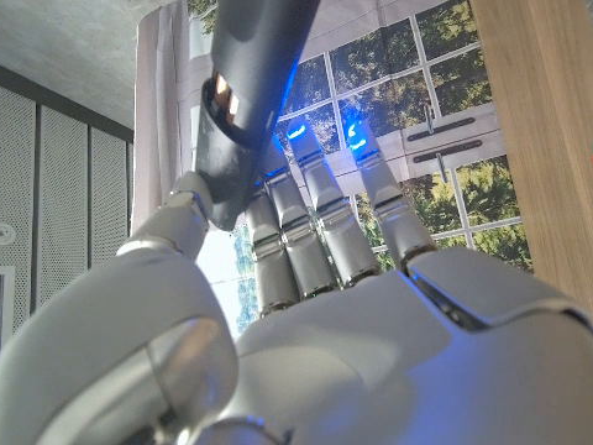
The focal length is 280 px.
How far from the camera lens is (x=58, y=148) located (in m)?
1.237

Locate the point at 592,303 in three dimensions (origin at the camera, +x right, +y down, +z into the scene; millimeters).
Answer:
(363, 91, 315)

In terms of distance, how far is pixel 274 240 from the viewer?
128 millimetres

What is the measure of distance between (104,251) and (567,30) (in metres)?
1.591

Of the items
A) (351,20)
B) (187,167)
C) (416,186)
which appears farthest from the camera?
(187,167)

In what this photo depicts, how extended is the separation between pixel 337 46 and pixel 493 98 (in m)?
0.345

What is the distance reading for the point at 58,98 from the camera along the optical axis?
1.264 m

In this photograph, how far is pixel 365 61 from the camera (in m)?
0.610

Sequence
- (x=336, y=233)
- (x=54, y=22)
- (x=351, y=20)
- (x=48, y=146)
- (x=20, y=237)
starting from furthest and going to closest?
(x=48, y=146)
(x=20, y=237)
(x=54, y=22)
(x=351, y=20)
(x=336, y=233)

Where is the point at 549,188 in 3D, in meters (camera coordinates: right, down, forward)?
(0.354, -0.044, 0.367)

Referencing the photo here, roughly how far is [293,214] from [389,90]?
0.550 metres

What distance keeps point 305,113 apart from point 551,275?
1.759 ft

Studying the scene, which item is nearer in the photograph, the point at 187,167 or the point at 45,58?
the point at 187,167

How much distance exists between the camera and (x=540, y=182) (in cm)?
38.7

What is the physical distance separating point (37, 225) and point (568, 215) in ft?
5.078

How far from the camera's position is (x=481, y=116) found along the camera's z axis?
1.663 feet

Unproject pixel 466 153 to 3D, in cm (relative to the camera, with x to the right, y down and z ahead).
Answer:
(32.2, -11.9, 50.7)

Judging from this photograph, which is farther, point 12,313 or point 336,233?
point 12,313

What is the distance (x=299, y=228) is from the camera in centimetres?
12.8

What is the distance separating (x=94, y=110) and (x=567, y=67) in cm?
170.0

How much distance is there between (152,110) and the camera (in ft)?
2.632

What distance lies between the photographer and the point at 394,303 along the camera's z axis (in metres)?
0.068

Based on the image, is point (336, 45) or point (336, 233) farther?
point (336, 45)
